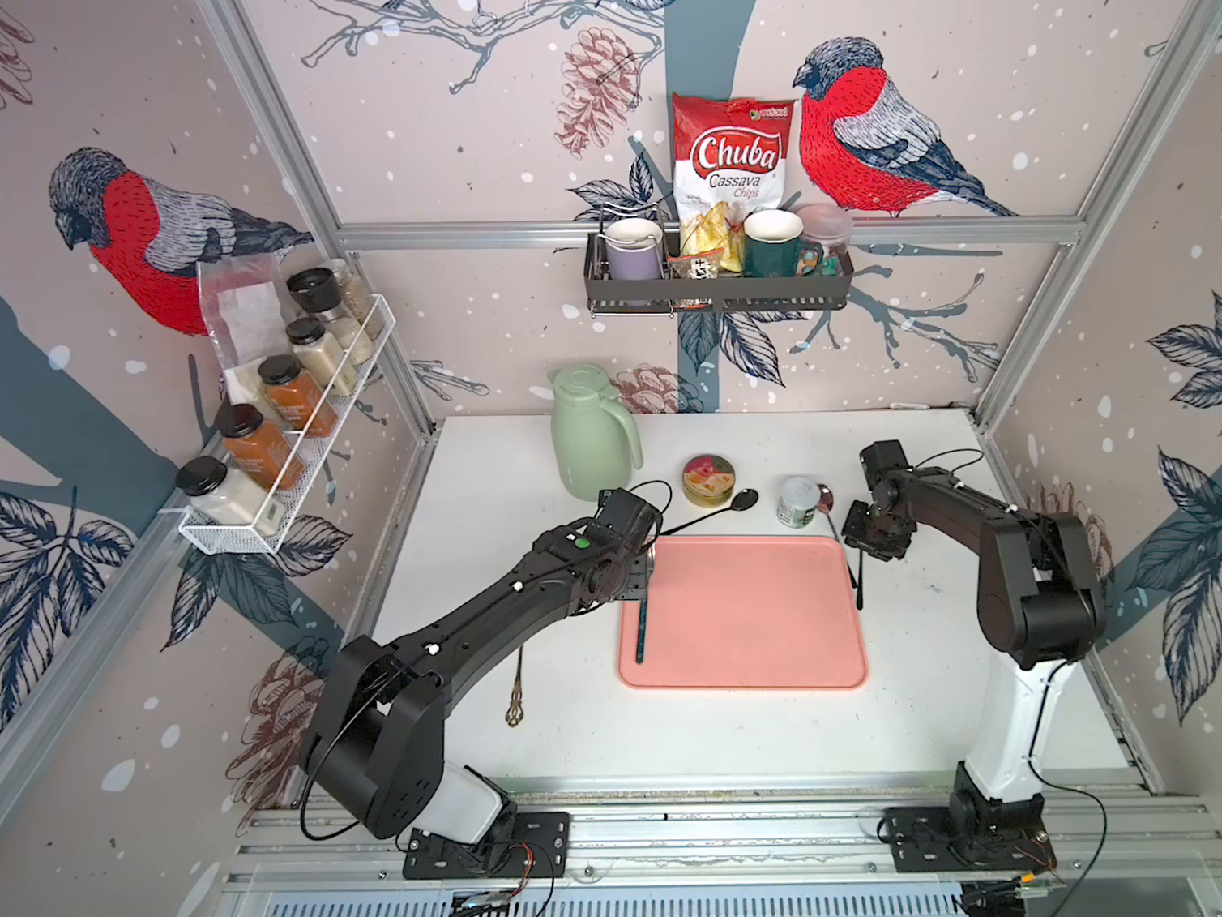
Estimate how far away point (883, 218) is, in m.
0.97
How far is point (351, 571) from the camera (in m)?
1.01
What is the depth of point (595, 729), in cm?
83.9
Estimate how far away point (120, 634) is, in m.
0.56
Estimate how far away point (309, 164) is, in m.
0.86
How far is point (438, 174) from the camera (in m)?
0.90
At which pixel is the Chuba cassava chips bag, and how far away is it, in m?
(733, 156), 0.806 m
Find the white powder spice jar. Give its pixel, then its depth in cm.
(215, 492), 60.6 cm
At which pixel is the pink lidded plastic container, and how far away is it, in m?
(832, 226), 0.861 m
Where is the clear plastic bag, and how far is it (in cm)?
(249, 306), 71.5 cm
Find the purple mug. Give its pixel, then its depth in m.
(633, 245), 0.805 m
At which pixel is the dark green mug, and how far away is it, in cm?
(775, 242), 81.7 cm
